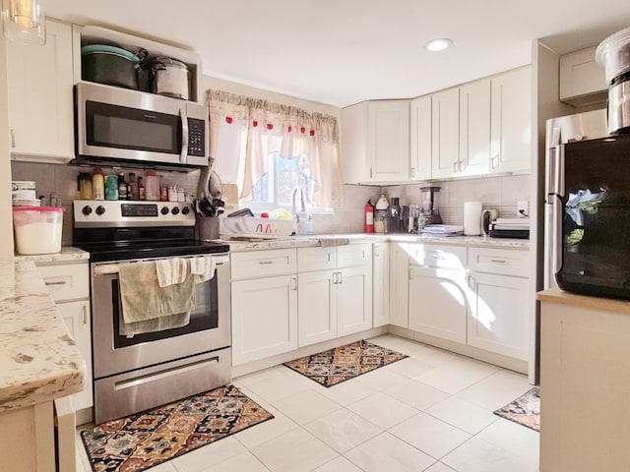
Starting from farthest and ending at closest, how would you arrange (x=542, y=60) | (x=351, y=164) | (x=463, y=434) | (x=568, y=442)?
(x=351, y=164)
(x=542, y=60)
(x=463, y=434)
(x=568, y=442)

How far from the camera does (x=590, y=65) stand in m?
2.52

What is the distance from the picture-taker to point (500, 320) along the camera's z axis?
274 centimetres

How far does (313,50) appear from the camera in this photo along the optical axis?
2633 millimetres

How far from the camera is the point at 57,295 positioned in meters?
1.97

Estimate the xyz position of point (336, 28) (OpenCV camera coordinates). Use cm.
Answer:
(12, -121, 231)

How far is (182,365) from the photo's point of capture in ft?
7.74

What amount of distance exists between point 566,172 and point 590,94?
168 centimetres

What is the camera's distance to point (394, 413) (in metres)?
2.19

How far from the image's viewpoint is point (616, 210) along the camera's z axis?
1.21 metres

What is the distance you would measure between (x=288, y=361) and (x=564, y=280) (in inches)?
81.5

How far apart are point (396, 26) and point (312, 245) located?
152cm

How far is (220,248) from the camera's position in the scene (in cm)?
247

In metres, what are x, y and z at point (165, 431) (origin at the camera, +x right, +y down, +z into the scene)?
(-0.76, 0.99, 2.02)

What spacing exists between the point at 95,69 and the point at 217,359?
1.88m

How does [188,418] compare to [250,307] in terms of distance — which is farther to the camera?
[250,307]

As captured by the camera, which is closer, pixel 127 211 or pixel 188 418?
pixel 188 418

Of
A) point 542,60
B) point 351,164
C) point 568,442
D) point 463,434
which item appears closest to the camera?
point 568,442

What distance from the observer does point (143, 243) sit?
8.55 feet

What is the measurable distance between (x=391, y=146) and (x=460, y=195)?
77 cm

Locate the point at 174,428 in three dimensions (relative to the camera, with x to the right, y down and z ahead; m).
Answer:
(-0.72, 0.99, 2.04)

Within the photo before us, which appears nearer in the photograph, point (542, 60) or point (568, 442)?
point (568, 442)

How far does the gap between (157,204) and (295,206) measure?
1.28 m
